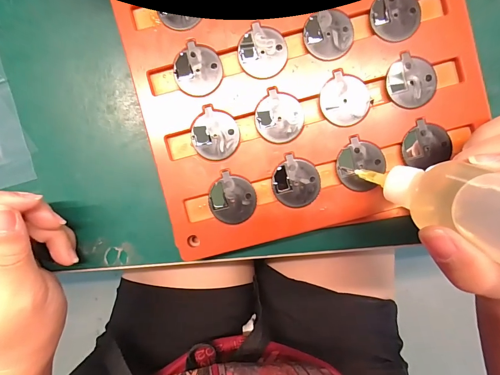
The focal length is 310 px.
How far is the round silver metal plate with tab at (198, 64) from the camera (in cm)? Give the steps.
Edge pixels: (194, 40), (194, 96)
Physical size ≈ 3.3 cm
Size in pixels = 96 - 40 = 56 px
Distance from the camera = focal length * physical size / size in pixels = 310 * 3.3 / 56 = 18.3 cm
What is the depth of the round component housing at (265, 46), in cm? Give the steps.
Edge pixels: (256, 21), (257, 78)
Physical size ≈ 3.4 cm
Size in pixels = sqrt((257 - 256)^2 + (78 - 21)^2) = 57 px
Distance from the camera = focal length * physical size / size in pixels = 310 * 3.4 / 57 = 18.5 cm
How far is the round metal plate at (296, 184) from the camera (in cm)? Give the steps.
Edge pixels: (291, 153), (291, 207)
Physical size ≈ 3.2 cm
Size in pixels = 207 - 153 = 54 px
Distance from the camera = focal length * physical size / size in pixels = 310 * 3.2 / 54 = 18.4 cm
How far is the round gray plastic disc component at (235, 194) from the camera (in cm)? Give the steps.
Edge pixels: (227, 170), (228, 224)
Physical size ≈ 3.2 cm
Size in pixels = sqrt((228 - 227)^2 + (224 - 170)^2) = 54 px
Distance from the camera = focal length * physical size / size in pixels = 310 * 3.2 / 54 = 18.4 cm
